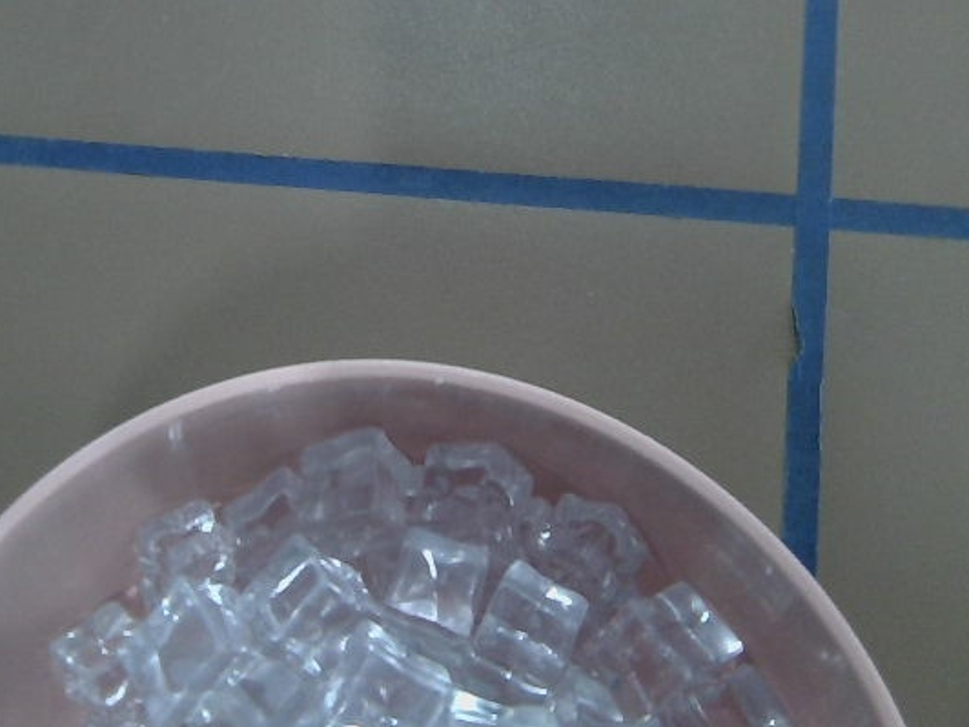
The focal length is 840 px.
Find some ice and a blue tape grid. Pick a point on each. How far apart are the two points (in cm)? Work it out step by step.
Ice: at (439, 578), depth ~ 19.8 cm
Blue tape grid: at (816, 214), depth ~ 25.7 cm
Gap in the image plane ~ 14.9 cm
Depth gap = 25.7 - 19.8 = 5.9 cm
Straight-line distance = sqrt(gap in the image plane**2 + depth gap**2) = sqrt(14.9**2 + 5.9**2) = 16.0 cm
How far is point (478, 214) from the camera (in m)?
0.27
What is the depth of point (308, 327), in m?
0.26
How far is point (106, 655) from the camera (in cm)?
20.5
